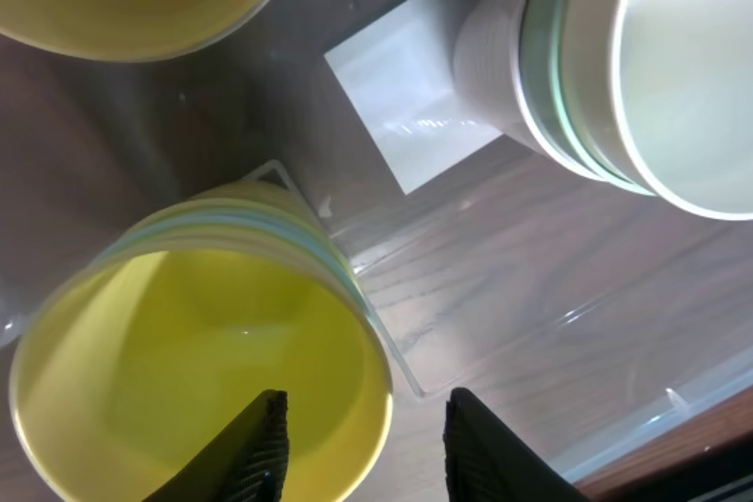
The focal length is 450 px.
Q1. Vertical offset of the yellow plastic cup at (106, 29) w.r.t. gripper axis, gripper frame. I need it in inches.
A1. 2.9 up

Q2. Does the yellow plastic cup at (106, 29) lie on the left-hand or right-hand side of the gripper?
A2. left

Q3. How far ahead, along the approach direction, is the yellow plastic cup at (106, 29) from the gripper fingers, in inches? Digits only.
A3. 2.9

